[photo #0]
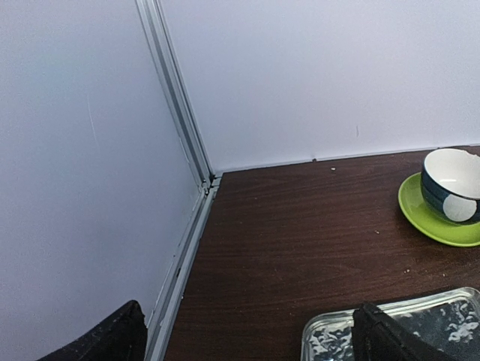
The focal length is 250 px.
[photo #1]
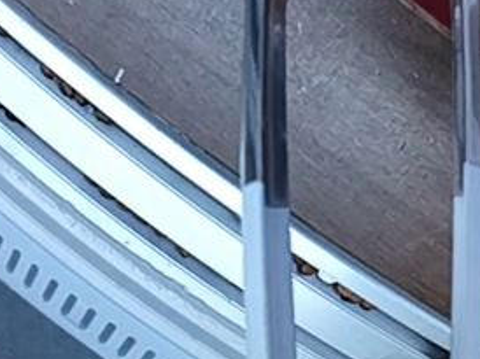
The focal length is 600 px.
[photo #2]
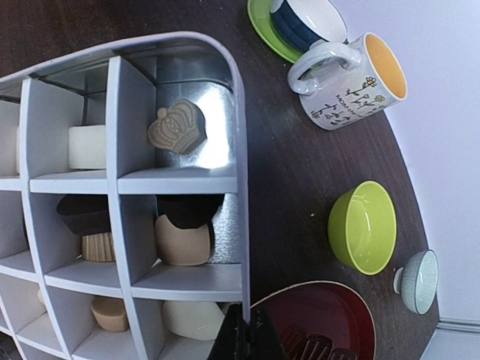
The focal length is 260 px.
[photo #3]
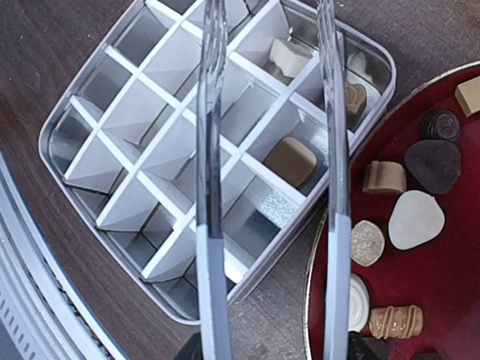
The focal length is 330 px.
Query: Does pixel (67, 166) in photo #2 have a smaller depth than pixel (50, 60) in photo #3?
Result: yes
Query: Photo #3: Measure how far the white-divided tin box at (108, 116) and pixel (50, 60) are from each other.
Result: 18.8 cm
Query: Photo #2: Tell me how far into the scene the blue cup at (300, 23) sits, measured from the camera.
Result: 25.9 cm
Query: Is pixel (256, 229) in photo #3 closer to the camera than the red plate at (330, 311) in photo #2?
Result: yes
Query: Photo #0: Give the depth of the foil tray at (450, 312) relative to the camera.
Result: 16.9 cm
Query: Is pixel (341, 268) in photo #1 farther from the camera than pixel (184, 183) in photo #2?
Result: yes
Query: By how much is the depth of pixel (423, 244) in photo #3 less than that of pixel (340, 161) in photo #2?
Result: 16.1 cm
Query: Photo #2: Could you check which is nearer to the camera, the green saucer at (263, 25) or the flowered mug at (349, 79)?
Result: the flowered mug
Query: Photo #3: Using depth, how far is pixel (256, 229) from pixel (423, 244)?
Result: 10.7 cm
